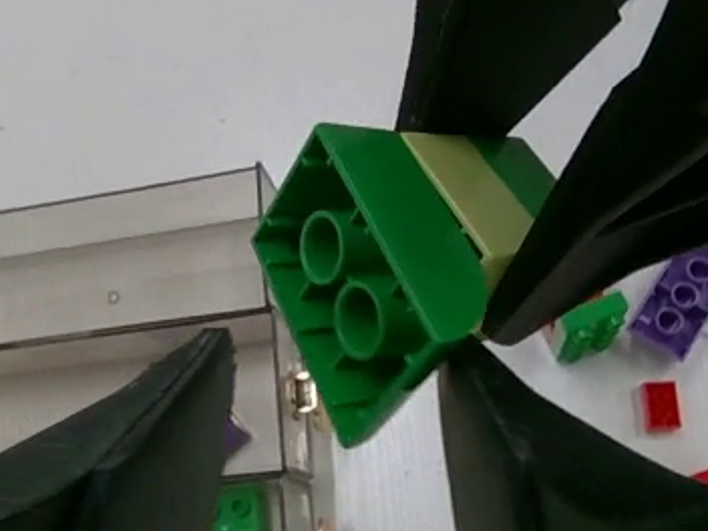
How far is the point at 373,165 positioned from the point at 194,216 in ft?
1.14

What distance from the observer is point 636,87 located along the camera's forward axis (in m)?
0.10

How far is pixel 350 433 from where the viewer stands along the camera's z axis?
5.28 inches

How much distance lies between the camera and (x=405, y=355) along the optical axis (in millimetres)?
129

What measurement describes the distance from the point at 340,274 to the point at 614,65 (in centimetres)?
38.5

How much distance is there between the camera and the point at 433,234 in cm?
13.4

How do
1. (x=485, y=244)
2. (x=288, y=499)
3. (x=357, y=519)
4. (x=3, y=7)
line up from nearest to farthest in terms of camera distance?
(x=485, y=244) < (x=288, y=499) < (x=357, y=519) < (x=3, y=7)

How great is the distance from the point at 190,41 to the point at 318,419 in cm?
27.0

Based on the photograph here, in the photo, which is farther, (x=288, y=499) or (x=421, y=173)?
(x=288, y=499)

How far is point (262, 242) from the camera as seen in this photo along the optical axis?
0.507 ft

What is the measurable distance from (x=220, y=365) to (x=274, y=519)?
11.44 inches

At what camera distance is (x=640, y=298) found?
1.370ft

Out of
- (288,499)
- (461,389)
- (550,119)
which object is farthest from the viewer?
(550,119)

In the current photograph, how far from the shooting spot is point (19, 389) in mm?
461

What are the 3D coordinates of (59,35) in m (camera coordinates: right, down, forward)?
(-0.203, -0.158, 0.539)

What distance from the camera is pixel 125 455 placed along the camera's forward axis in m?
0.09

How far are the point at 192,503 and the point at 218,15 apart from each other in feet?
1.50

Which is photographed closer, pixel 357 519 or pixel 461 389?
pixel 461 389

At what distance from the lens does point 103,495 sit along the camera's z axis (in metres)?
0.08

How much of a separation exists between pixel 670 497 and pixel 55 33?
1.826ft

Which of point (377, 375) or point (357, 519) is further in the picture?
point (357, 519)

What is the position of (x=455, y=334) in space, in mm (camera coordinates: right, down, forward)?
(15, 11, 120)

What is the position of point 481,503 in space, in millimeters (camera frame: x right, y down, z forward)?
(16, 29, 97)
